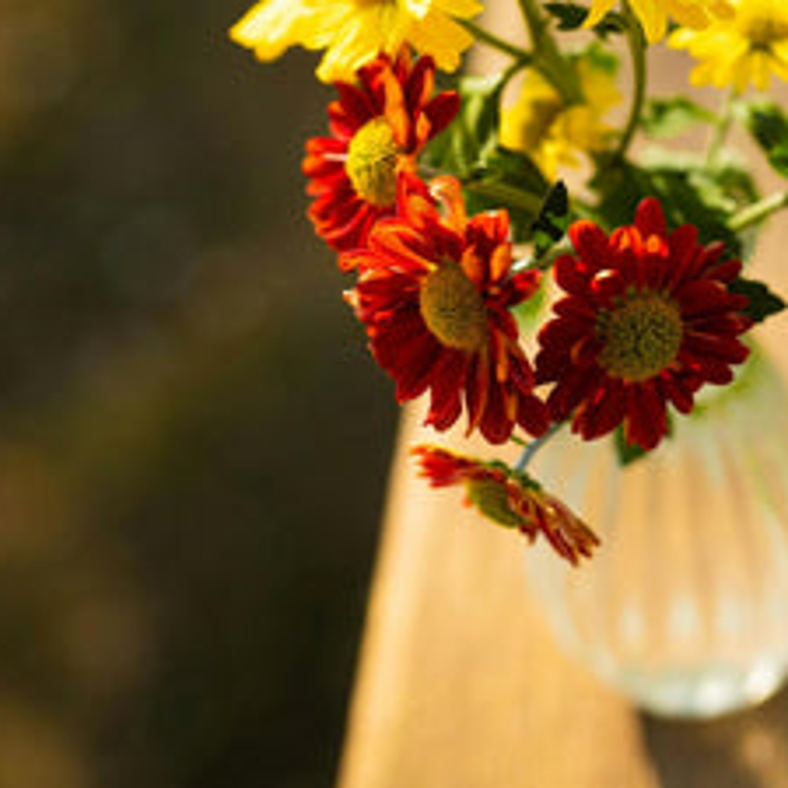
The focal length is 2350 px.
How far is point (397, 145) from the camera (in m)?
0.406
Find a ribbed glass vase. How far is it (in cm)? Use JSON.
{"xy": [698, 551], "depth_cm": 50.8}
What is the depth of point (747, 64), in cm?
44.5
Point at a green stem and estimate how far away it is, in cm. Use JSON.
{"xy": [537, 19], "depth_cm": 44.6}
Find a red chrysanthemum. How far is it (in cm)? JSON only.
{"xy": [450, 313], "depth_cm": 38.9}
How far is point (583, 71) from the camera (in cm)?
46.3
